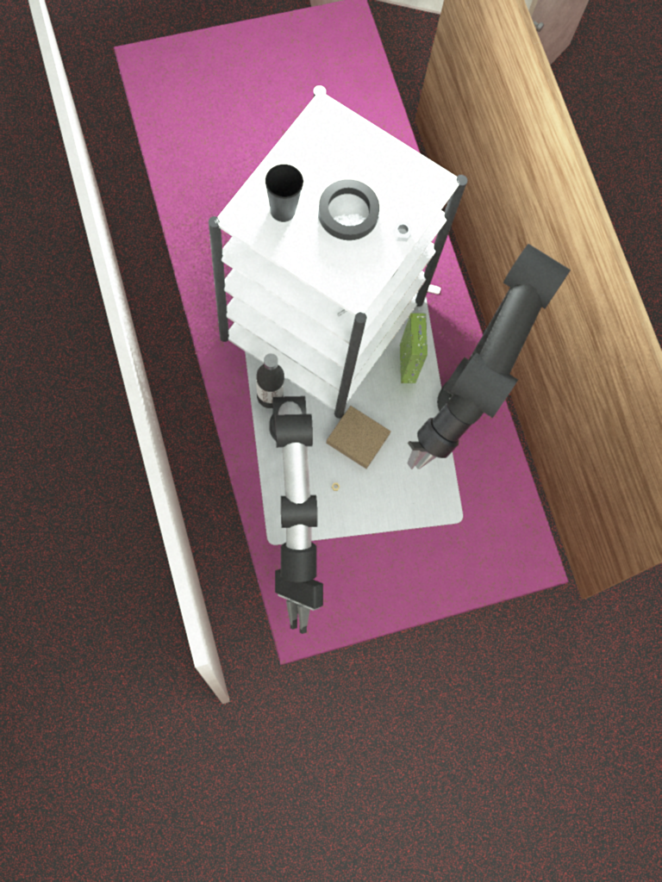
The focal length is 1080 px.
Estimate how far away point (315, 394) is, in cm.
244.3
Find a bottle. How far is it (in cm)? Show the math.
Location: (270, 381)
Endpoints: (257, 380), (284, 380)
Size in the image = 284 - 257 = 27 px
Physical size ≈ 5.7 cm
Distance = focal length × physical size / size in the image = 1080 × 5.7 / 27 = 228.0 cm
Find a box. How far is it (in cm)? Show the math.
Location: (358, 437)
Endpoints: (338, 423), (378, 450)
Size in the image = √((378 - 338)² + (450 - 423)²) = 48 px
Physical size ≈ 10.8 cm
Distance = focal length × physical size / size in the image = 1080 × 10.8 / 48 = 243.0 cm
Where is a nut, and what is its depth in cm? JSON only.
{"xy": [402, 226], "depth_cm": 195.0}
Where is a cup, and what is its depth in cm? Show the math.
Location: (284, 186)
Endpoints: (284, 164), (284, 221)
Size in the image = 221 - 164 = 57 px
Physical size ≈ 10.4 cm
Distance = focal length × physical size / size in the image = 1080 × 10.4 / 57 = 197.1 cm
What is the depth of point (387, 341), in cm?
249.0
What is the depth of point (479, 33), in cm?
269.9
